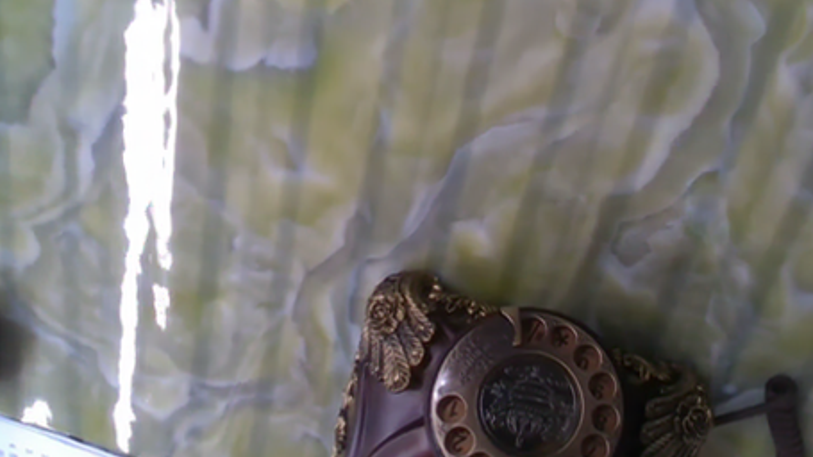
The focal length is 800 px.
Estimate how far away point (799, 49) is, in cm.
34.2
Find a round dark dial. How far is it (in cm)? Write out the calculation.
Pixel: (524, 402)
Edges: (483, 426), (573, 386)
Size in pixels = √((573 − 483)² + (426 − 386)²) = 98 px
Physical size ≈ 4.2 cm
Distance = focal length × physical size / size in pixels = 800 × 4.2 / 98 = 34.3 cm
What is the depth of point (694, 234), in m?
0.387
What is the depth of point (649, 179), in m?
0.378
